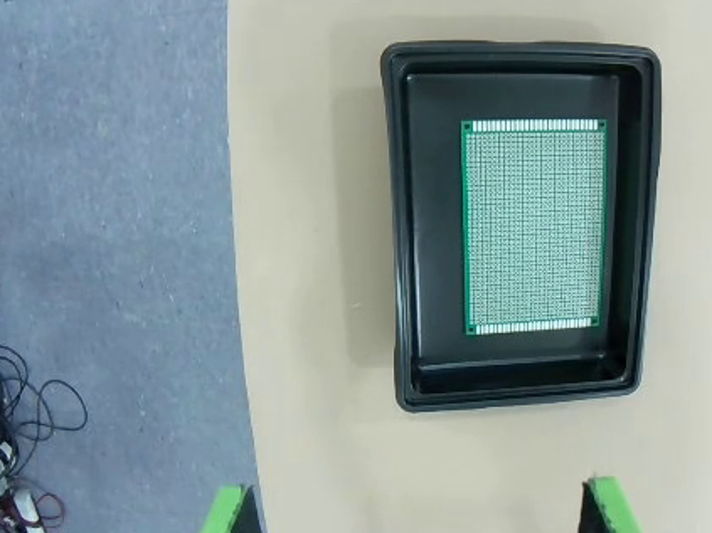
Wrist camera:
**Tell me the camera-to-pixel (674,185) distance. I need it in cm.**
31.0 centimetres

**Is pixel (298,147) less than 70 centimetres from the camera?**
yes

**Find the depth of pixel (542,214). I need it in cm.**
31.6 centimetres

